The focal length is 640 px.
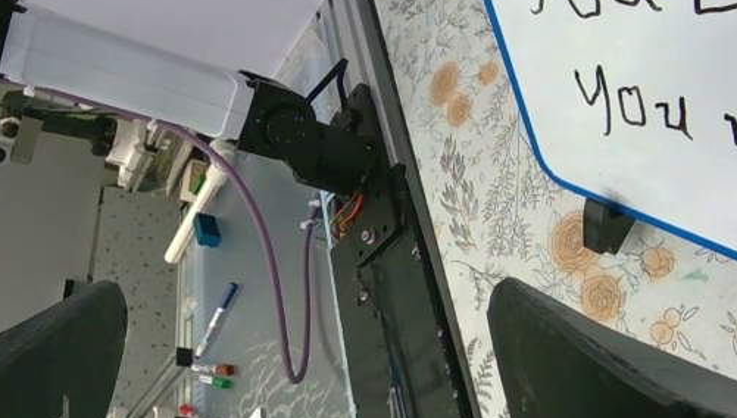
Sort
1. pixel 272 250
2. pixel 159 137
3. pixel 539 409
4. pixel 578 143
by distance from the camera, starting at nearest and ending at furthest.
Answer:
pixel 539 409, pixel 578 143, pixel 272 250, pixel 159 137

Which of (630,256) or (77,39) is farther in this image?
(77,39)

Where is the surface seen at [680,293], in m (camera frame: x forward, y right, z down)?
(0.348, 0.162, 0.044)

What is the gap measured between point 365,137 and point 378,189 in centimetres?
6.5

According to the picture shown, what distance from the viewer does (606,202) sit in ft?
1.20

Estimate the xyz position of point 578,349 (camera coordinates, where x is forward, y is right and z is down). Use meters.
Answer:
(0.103, 0.033, 0.022)

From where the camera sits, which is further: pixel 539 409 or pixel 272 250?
pixel 272 250

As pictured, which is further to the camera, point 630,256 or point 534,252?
point 534,252

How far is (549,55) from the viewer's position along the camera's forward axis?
0.33 metres

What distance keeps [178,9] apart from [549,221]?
59.5cm

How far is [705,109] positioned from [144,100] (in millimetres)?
402

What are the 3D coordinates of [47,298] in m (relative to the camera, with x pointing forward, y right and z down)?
(2.259, -1.191, 0.331)

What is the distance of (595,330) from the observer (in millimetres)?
110

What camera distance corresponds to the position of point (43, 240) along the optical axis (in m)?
2.35

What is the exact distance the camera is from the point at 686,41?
0.26 m

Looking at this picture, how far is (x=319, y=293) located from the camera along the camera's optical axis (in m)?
0.66

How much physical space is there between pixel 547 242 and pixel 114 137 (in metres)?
1.31

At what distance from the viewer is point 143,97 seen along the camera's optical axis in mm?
507

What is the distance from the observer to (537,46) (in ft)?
1.11

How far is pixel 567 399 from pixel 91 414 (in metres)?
0.09

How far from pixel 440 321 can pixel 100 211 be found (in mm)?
2330

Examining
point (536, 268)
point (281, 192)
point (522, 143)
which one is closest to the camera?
point (536, 268)

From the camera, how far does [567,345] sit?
107 millimetres
